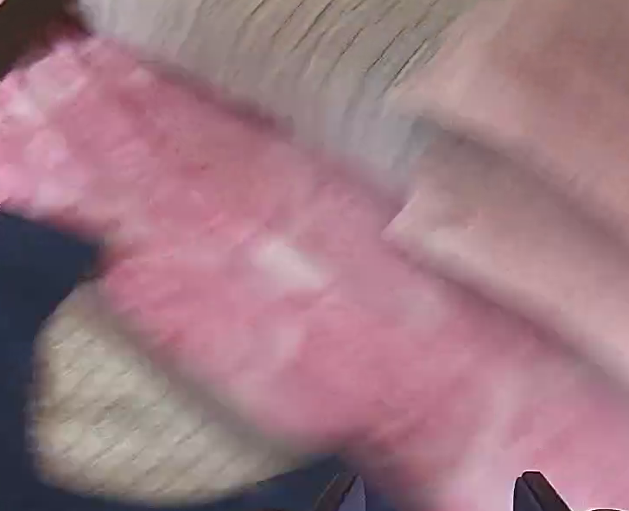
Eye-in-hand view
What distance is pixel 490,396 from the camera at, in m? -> 0.435 meters
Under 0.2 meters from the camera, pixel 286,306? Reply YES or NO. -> NO
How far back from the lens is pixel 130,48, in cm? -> 63.0 centimeters
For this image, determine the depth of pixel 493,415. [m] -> 0.425 meters
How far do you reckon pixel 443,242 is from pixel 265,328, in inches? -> 5.7 inches
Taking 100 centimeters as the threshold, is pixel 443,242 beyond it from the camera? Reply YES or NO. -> NO
